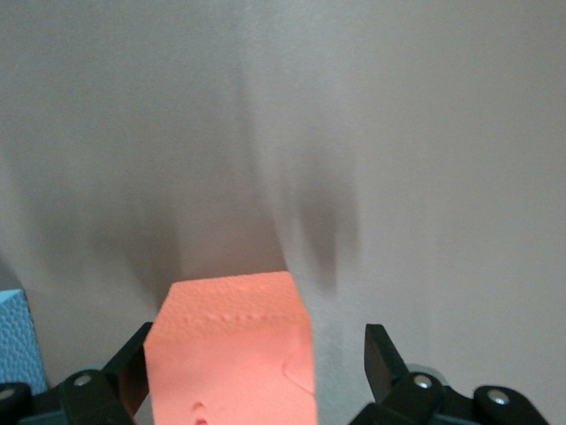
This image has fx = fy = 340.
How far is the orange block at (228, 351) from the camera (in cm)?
11.5
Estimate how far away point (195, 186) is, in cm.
16.8
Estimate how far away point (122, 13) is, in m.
0.152
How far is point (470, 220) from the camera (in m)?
0.191
